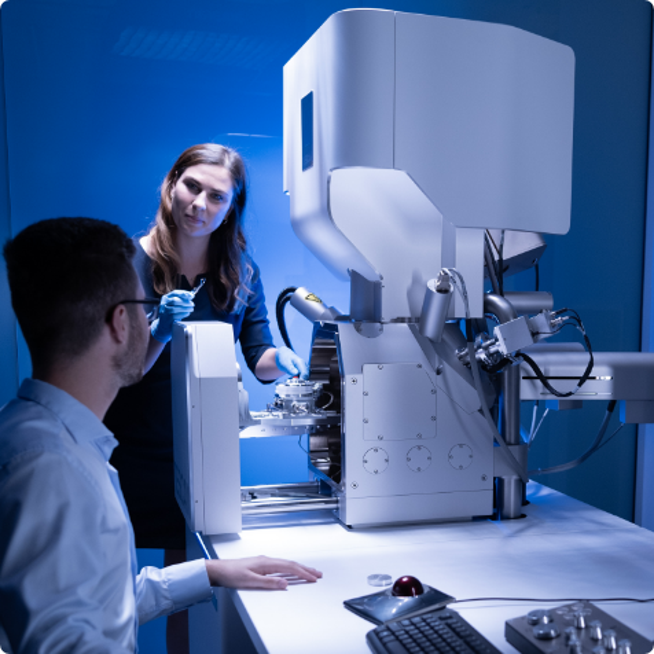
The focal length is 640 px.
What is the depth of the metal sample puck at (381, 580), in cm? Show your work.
Opposite edges: (367, 580), (392, 579)
Actual span ≈ 4.3 cm
Span in pixels = √((392 − 367)² + (580 − 579)²) = 25 px
Distance = focal length × actual span / span in pixels = 640 × 4.3 / 25 = 110.1 cm
